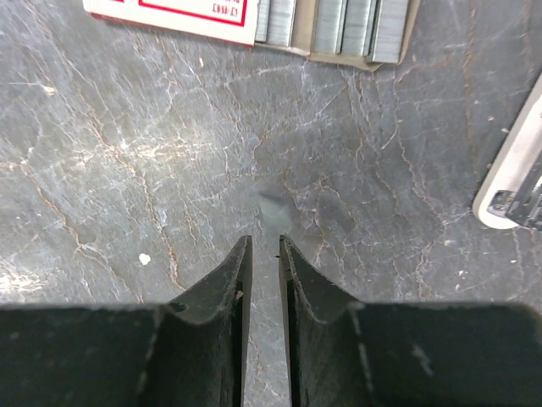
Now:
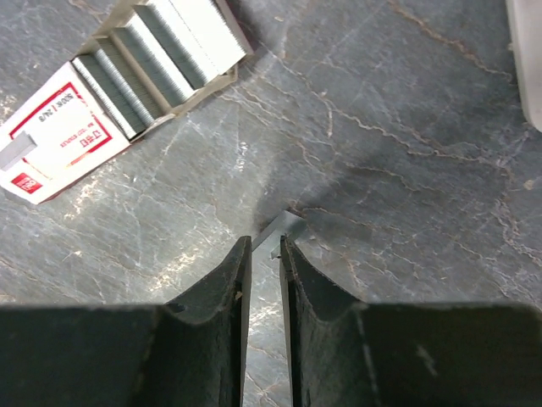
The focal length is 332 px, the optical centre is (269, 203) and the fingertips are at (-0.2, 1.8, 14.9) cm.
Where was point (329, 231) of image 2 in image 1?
[328, 212]
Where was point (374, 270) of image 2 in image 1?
[334, 255]
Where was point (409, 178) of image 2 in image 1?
[401, 204]
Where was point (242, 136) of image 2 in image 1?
[330, 107]
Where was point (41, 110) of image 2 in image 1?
out of view
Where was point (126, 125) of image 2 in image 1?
[262, 28]
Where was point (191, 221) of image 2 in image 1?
[228, 140]
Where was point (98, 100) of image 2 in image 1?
out of view
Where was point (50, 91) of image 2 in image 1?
out of view
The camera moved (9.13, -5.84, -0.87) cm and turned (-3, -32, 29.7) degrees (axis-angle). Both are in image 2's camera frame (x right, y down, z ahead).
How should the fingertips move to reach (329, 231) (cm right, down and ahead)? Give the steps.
In image 1: (328, 212)
Lens distortion: small
Corrected for the turn = (328, 212) rotated by (3, 32, -29.7) degrees = (548, 96)
Disparity in x = 548 − 329 = 219 px
Pixels from centre = 548 − 269 = 279 px
Depth = (focal length × move right − pixels from centre × move ahead) / disparity = (332 × 9.13 − 279 × (-0.87)) / 219 = (3031.16 − (-242.73)) / 219 = 3273.89 / 219 = 14.9 cm
Right of the camera = (x − centre x) × depth / focal length = (329 − 269) × 14.9 / 332 = 2.7 cm
Down from the camera = (y − centre y) × depth / focal length = (231 − 203) × 14.9 / 332 = 1.3 cm
Offset = (right, down, depth) − fingertips = (2.7, 1.3, 14.9) − (-0.2, 1.8, 14.9) = (2.9, -0.5, 0.0) cm
Would closing now pinch that exact spot? maybe
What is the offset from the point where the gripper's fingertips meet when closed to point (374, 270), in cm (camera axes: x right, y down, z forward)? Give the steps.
In image 1: (334, 255)
Lens distortion: small
Corrected for the turn = (334, 255) rotated by (3, 32, -29.7) degrees = (590, 141)
Disparity in x = 590 − 374 = 216 px
Pixels from centre = 590 − 269 = 321 px
Depth = (focal length × move right − pixels from centre × move ahead) / disparity = (332 × 9.13 − 321 × (-0.87)) / 216 = (3031.16 − (-279.27)) / 216 = 3310.43 / 216 = 15.3 cm
Right of the camera = (x − centre x) × depth / focal length = (374 − 269) × 15.3 / 332 = 4.8 cm
Down from the camera = (y − centre y) × depth / focal length = (270 − 203) × 15.3 / 332 = 3.1 cm
Offset = (right, down, depth) − fingertips = (4.8, 3.1, 15.3) − (-0.2, 1.8, 14.9) = (5.0, 1.3, 0.4) cm
Would closing now pinch that exact spot? no
